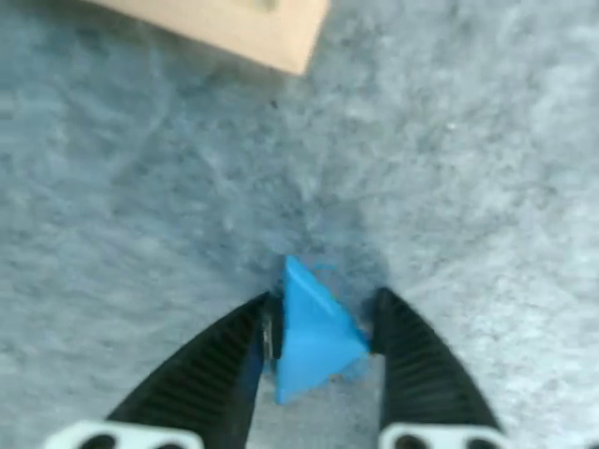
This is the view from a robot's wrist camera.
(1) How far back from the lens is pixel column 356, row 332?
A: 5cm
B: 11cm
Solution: B
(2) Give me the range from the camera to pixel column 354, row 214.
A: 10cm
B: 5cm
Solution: A
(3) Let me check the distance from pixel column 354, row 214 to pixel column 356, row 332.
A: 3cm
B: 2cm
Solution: A
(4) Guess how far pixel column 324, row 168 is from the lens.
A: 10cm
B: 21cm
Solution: A
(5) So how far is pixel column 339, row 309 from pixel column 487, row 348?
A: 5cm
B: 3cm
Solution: A
